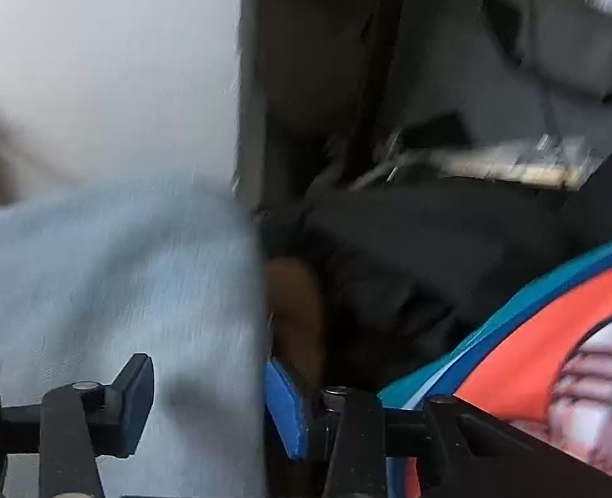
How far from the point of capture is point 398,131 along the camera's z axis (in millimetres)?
469

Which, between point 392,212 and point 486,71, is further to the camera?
point 486,71

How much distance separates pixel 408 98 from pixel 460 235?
0.819 feet

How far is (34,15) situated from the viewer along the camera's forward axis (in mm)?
238

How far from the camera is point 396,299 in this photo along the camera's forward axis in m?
0.26

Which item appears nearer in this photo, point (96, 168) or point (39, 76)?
point (39, 76)

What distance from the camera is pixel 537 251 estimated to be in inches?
9.57

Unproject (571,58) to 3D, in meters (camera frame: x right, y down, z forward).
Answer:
(0.246, -0.167, 0.362)

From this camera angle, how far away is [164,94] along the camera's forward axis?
291mm

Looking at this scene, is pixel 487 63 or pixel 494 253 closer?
pixel 494 253

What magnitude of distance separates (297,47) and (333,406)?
51.2 cm

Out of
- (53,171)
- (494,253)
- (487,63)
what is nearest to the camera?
(494,253)

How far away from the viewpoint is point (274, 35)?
1.753ft

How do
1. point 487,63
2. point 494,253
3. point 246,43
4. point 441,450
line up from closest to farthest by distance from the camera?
point 441,450, point 494,253, point 246,43, point 487,63

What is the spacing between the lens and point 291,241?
31.3cm

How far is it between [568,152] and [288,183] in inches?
12.54

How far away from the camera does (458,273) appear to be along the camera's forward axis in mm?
243

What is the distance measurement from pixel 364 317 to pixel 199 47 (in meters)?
0.19

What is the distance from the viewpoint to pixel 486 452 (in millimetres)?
78

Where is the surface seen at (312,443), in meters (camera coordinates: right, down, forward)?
(0.002, 0.038, 0.089)

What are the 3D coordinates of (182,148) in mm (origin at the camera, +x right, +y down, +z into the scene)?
(-84, -70, 321)

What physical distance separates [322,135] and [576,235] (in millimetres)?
376

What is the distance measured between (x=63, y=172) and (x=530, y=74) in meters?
0.41
